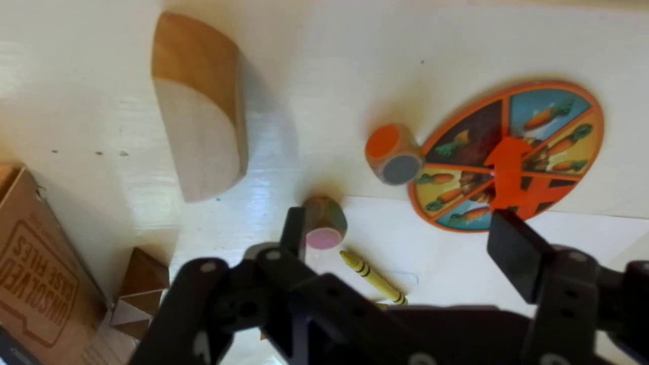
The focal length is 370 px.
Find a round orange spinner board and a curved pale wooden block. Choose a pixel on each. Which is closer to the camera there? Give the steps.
Round orange spinner board: at (512, 151), depth ≈ 17.1 cm
Curved pale wooden block: at (194, 60), depth ≈ 11.8 cm
Comparison: 11.8 < 17.1
Closer: curved pale wooden block
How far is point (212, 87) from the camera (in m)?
0.120
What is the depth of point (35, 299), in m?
0.163
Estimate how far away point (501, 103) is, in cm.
15.6
